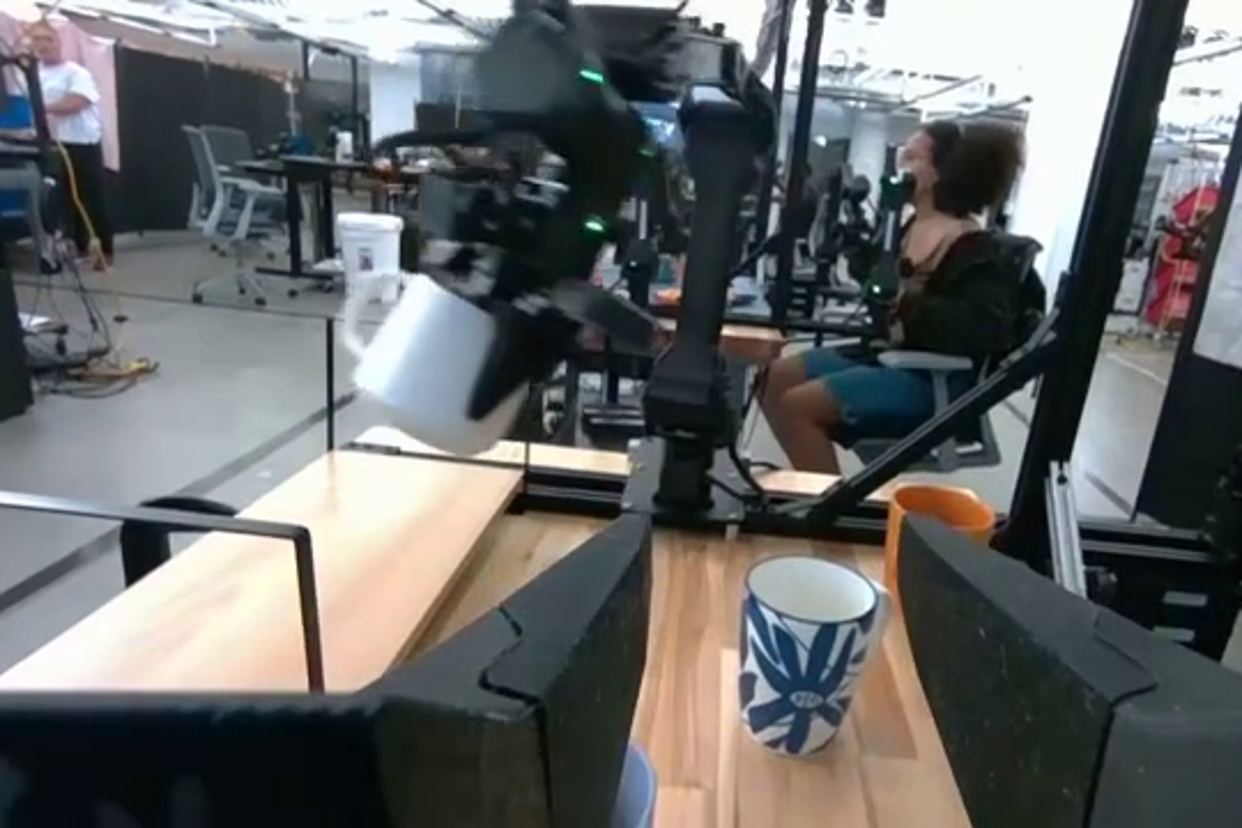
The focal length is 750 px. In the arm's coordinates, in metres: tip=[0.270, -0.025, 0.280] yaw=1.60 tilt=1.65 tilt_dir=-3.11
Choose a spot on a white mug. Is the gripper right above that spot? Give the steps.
White mug: pixel (440, 362)
Spot straight below the gripper: below the image
Error right in the image: about -0.173 m
Error up in the image: about 0.340 m
Image right, in the arm's axes = (cos(yaw), sin(yaw)) = (cos(1.60), sin(1.60)) = (-0.029, 1.000)
Image up, in the arm's axes = (-sin(yaw), cos(yaw)) = (-1.000, -0.029)
Move = error right * image right + error up * image up = -0.173 * (-0.029, 1.000) + 0.340 * (-1.000, -0.029) = (-0.335, -0.183) m
Target = tip + move = (0.270, -0.025) + (-0.335, -0.183) = (-0.065, -0.208) m
Length of the move = sqrt((-0.335)^2 + (-0.183)^2) = 0.382 m
Lined up (within 0.02 m)? 0.382 >= 0.02, so no
